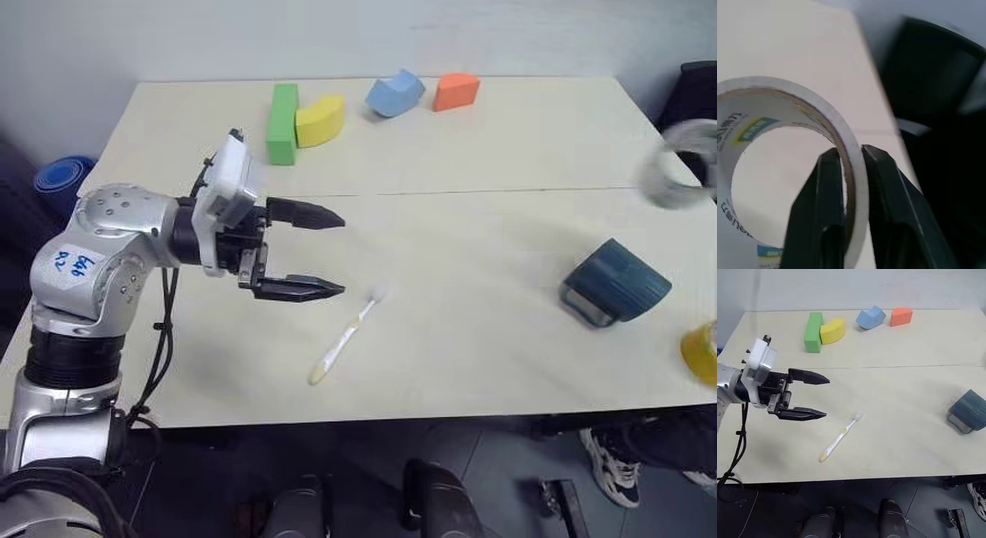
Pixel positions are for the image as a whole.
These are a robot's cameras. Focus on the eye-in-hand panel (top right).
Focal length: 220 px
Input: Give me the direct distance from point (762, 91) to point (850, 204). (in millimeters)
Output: My estimate is 49 mm.
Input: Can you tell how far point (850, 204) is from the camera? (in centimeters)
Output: About 7.2 cm.
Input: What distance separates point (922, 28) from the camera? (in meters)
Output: Maybe 0.808 m.
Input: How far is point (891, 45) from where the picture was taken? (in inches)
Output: Roughly 33.9 in from the viewpoint.
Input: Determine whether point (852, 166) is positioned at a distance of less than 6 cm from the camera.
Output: No
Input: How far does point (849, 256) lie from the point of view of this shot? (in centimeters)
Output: The depth is 6.7 cm.
